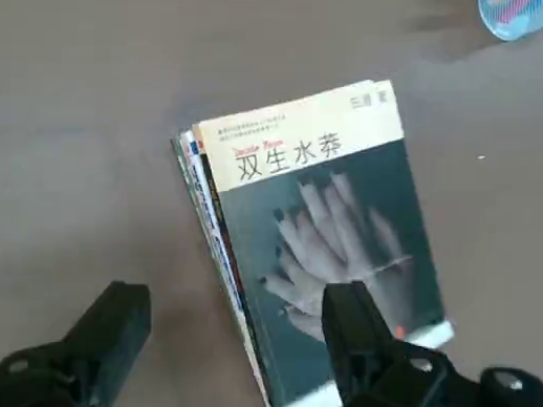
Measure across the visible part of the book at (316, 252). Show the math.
True size ~ 17.0 cm
Edges: (221, 276), (422, 226)
Size in pixels = sqrt((422 - 221)**2 + (276 - 226)**2) = 207 px
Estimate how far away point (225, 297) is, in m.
0.331
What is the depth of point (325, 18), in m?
0.389
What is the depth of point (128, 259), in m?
0.306
